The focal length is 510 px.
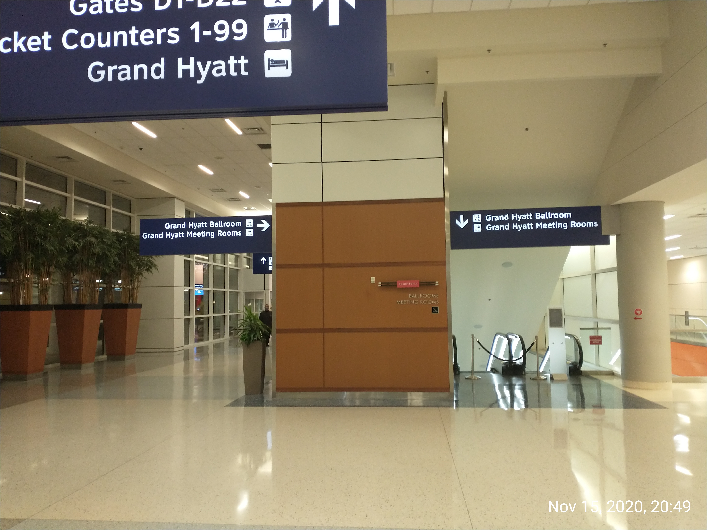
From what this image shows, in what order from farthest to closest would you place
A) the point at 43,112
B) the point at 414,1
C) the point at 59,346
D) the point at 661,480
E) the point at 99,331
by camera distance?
the point at 99,331 → the point at 59,346 → the point at 414,1 → the point at 661,480 → the point at 43,112

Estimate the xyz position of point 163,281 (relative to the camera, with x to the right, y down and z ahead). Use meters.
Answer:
(-5.72, 0.51, 15.39)

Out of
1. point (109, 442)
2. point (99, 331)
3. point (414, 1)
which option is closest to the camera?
point (109, 442)

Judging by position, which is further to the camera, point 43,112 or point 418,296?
point 418,296

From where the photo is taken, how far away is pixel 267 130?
10.4 meters

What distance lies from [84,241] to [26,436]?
6.77 meters

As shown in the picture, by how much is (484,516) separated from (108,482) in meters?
2.89

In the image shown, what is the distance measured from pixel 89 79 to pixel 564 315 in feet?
44.4

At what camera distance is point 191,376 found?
1021cm

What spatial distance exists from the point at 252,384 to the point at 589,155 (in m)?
7.05

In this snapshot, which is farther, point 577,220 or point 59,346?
point 59,346

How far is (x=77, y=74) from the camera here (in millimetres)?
2443

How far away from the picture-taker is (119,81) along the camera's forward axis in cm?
242

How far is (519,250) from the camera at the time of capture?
11.3 meters

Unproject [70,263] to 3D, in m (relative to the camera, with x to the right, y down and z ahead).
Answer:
(-6.34, -0.03, 11.45)

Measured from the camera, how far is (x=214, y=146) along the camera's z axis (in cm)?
1153

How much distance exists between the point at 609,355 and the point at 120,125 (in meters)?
10.7

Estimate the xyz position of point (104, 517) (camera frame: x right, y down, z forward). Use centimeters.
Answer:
(-166, 168, 340)

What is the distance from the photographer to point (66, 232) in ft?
35.9

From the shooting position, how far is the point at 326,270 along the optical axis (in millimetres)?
7535

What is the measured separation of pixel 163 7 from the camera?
2.46 meters

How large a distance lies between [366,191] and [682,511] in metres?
5.35

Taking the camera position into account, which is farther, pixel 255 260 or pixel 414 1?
pixel 255 260
